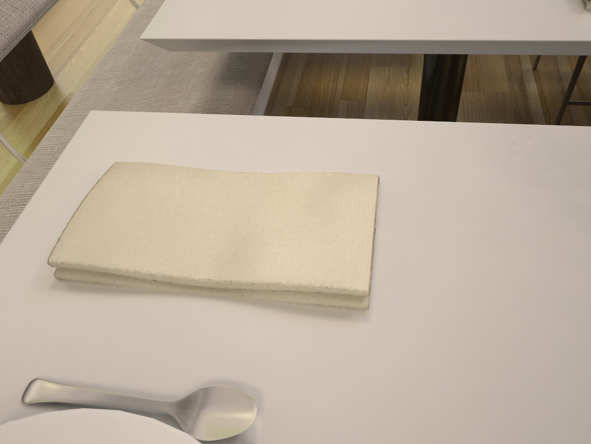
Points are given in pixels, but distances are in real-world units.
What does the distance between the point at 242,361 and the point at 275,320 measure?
0.04 meters

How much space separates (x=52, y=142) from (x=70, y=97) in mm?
990

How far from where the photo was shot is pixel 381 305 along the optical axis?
40 cm

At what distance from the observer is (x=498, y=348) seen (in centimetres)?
37

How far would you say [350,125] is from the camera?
0.55m

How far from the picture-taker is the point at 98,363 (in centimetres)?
39

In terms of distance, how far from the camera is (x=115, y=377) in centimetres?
38

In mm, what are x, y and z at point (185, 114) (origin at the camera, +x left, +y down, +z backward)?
(128, -100, -594)

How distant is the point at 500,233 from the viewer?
1.44 ft

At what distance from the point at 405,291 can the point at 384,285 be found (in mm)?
17

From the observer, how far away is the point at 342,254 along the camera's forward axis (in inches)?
16.1

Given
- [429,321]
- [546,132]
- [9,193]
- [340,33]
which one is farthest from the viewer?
[9,193]

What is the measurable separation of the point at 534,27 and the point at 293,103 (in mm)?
1230

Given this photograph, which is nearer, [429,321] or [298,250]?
[429,321]

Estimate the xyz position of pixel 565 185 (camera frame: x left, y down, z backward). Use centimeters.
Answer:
(-25, -1, -47)

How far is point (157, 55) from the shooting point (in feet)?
4.12

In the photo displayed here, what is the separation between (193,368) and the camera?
383 millimetres

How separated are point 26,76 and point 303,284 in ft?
6.29

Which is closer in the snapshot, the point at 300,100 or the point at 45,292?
the point at 45,292

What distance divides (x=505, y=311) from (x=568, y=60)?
69.9 inches

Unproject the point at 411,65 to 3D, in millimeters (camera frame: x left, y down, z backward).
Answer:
(-435, -508, -1922)

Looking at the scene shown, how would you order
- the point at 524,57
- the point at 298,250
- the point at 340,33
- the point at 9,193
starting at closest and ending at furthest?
1. the point at 298,250
2. the point at 340,33
3. the point at 9,193
4. the point at 524,57

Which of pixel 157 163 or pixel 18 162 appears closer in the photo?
pixel 157 163
